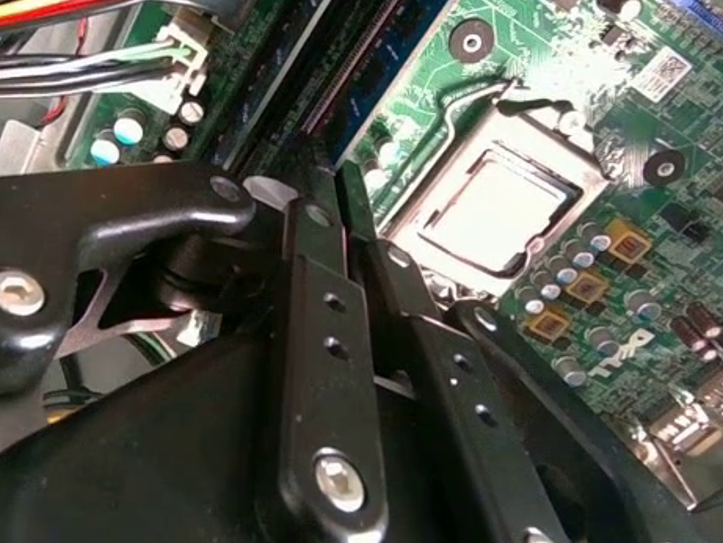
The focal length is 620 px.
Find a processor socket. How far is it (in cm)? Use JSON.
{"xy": [486, 209], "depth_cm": 18.6}
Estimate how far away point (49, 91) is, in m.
0.123
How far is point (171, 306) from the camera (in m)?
0.115
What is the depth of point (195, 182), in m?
0.115
